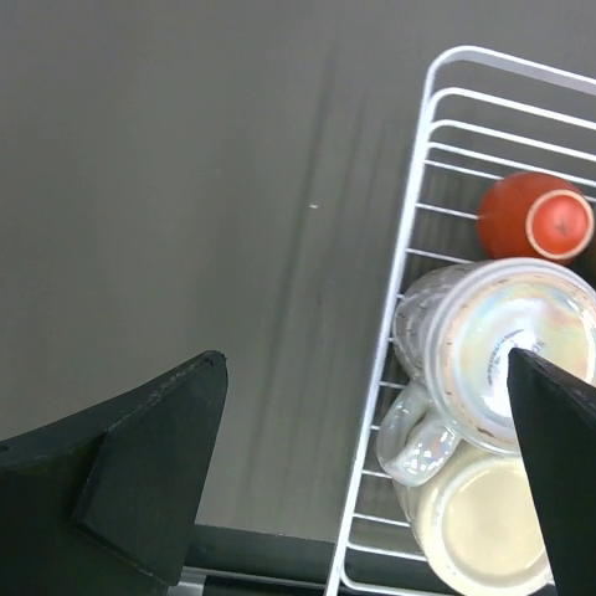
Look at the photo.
Which way, right or left, should the robot turn its wrist to bring the handle to the middle of the picture? Right.
If the picture were mirrored vertically, on which side of the red-orange cup would the handle show up, left or right? Left.
Within the frame, could more equal-width items be lined up side by side to the left of the rack at [499, 114] than to its right? Yes.
Which is safer from a crop that removes the top part of the photo, the handle or the red-orange cup? The handle.
Would a line sliding down from the top of the photo reach the handle before the red-orange cup? No.
When packing items in order from the camera's right side to its left side, would the gripper be packed before the red-orange cup? No.
